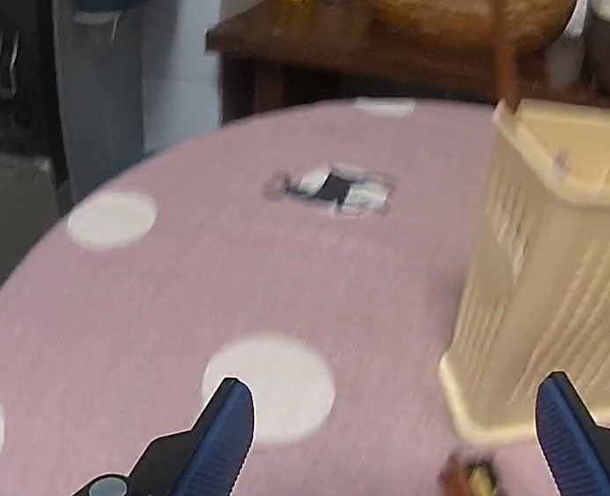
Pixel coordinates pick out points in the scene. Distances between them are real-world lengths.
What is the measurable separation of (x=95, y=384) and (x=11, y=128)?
2.276 ft

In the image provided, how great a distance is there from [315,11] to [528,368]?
0.871 m

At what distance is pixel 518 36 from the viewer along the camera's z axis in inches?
29.01

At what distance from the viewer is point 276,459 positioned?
24.6 centimetres

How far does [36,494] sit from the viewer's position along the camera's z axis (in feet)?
0.718

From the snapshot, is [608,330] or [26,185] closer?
[608,330]

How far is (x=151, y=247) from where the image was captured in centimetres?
37.0

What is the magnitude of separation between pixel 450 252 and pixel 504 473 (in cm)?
18.0

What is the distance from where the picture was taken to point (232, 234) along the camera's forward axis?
0.386m

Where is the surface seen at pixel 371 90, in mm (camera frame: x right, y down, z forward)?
(113, -280, 925)

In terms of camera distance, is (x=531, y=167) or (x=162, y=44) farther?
(x=162, y=44)

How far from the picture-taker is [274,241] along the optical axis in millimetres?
383

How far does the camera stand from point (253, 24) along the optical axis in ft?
2.798

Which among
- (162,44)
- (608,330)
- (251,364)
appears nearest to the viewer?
(608,330)

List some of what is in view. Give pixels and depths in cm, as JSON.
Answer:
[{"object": "wooden counter", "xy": [307, 43], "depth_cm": 77.9}, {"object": "cream slatted utensil holder", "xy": [605, 271], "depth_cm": 18.0}, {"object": "pink dotted table", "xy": [219, 288], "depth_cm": 34.2}]

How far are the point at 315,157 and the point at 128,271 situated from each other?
20.7 centimetres

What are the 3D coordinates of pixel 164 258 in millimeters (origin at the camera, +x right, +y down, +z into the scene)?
(-97, 7, 362)

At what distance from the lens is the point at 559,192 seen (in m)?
0.160
